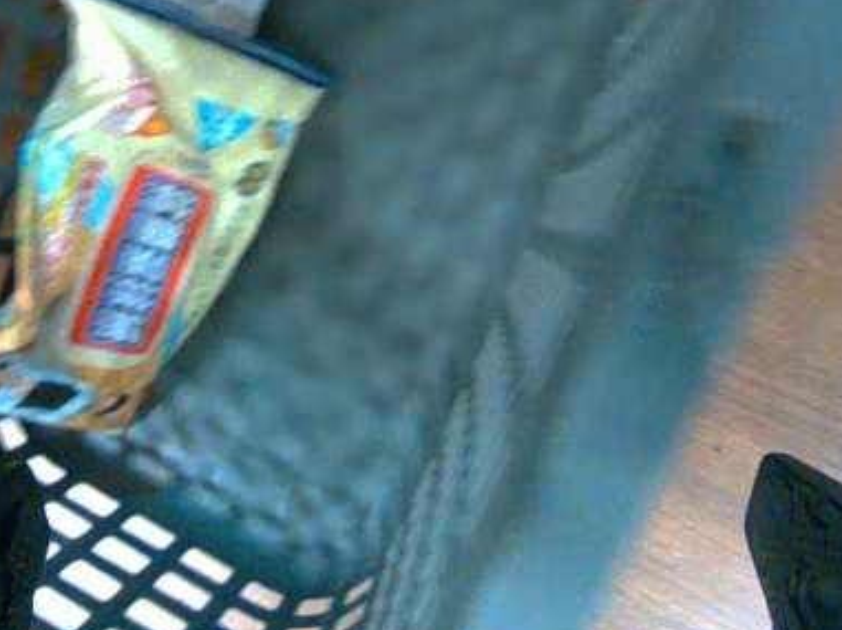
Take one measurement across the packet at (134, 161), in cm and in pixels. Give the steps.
Actual size ≈ 18.1 cm
Opposite edges: (15, 414), (200, 23)
Apparent size = √((200 − 15)² + (414 − 23)²) = 433 px
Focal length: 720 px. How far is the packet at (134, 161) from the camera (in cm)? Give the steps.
Depth = focal length × actual size / apparent size = 720 × 18.1 / 433 = 30.1 cm
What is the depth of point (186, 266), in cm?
33.1
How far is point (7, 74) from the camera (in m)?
0.307
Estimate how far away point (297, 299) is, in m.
0.365
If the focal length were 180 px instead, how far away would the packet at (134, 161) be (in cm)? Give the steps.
Depth = focal length × actual size / apparent size = 180 × 18.1 / 433 = 7.5 cm
